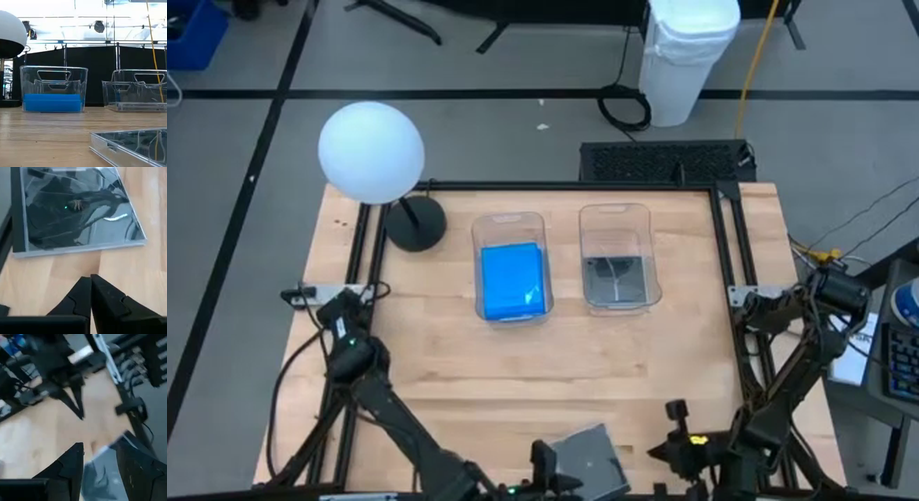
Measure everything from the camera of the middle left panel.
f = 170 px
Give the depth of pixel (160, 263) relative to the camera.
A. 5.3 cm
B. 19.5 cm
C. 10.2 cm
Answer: B. 19.5 cm
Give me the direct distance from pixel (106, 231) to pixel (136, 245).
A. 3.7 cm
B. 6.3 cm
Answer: A. 3.7 cm
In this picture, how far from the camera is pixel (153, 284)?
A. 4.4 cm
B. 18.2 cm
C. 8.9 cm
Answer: B. 18.2 cm
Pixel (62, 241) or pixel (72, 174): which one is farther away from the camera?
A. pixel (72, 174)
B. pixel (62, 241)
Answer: A. pixel (72, 174)
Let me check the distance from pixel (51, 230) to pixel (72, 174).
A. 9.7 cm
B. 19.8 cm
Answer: A. 9.7 cm
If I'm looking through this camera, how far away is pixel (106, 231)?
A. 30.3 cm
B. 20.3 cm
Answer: B. 20.3 cm
